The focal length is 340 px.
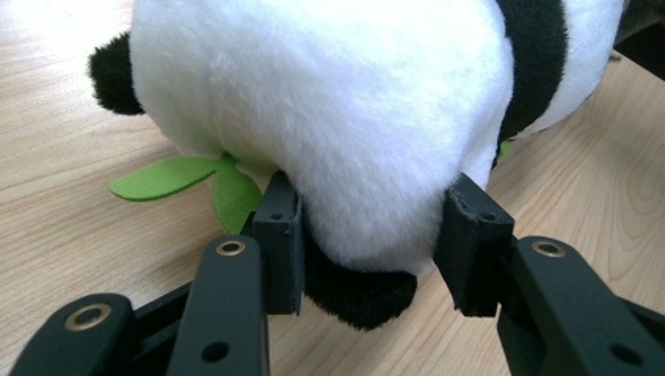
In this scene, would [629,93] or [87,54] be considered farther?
[629,93]

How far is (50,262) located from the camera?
0.122 m

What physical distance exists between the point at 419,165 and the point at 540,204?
0.559ft

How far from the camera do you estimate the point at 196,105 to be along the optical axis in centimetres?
9.1

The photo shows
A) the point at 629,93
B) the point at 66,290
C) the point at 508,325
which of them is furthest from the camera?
the point at 629,93

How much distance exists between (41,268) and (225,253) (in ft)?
0.323

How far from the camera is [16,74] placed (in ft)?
0.540

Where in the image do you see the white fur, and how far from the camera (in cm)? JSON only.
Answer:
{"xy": [345, 118], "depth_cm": 7.8}

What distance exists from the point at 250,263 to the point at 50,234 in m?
0.110

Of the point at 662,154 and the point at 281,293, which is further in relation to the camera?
the point at 662,154

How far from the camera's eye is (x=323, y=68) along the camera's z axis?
0.076 meters

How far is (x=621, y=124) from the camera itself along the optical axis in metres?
0.301

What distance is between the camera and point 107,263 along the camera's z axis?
0.416 ft

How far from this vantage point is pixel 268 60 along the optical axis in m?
0.077

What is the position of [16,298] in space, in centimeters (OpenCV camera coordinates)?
(-10.6, 3.7, 11.4)

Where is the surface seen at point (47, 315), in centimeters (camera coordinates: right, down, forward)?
(-9.5, 4.3, 11.3)

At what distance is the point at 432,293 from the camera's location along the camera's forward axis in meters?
0.156

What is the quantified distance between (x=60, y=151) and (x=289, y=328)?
125mm
